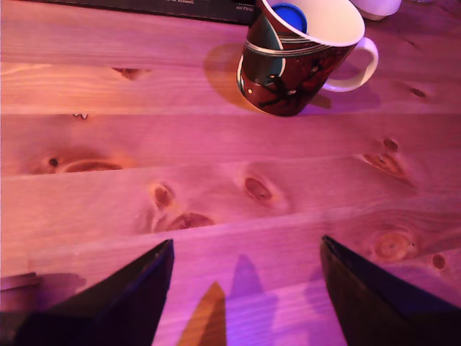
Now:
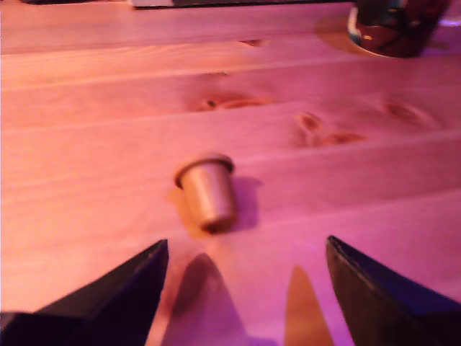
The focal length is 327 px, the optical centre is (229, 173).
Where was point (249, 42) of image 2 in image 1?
[124, 71]
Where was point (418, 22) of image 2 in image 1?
[296, 92]
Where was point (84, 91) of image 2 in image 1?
out of view
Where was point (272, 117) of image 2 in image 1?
[123, 187]
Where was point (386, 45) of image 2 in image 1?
[266, 103]
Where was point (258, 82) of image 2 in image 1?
[120, 134]
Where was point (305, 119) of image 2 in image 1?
[158, 192]
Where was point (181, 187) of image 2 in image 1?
out of view
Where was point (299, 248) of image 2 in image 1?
out of view
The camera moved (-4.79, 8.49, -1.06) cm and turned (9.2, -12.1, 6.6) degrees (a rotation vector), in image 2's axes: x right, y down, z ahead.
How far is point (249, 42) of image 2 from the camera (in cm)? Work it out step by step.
Match in image 1: (124, 71)
Lens distortion: small
With the camera's turn undone = (124, 71) rotated by (-9.2, 12.1, -6.6) degrees = (191, 137)
Disparity in y = 137 - 42 = 95 px
Pixels from centre = 137 - 173 = -36 px
Depth = (focal length * move down - pixels from centre * move ahead) / disparity = (327 * 8.49 - (-36) * (-1.06)) / 95 = (2776.23 - 38.16) / 95 = 2738.07 / 95 = 28.8 cm
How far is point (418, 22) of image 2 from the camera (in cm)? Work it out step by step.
Match in image 1: (296, 92)
Lens distortion: small
With the camera's turn undone = (296, 92) rotated by (-9.2, 12.1, -6.6) degrees = (362, 131)
Disparity in y = 131 - 22 = 109 px
Pixels from centre = 131 - 173 = -42 px
Depth = (focal length * move down - pixels from centre * move ahead) / disparity = (327 * 8.49 - (-42) * (-1.06)) / 109 = (2776.23 - 44.52) / 109 = 2731.71 / 109 = 25.1 cm
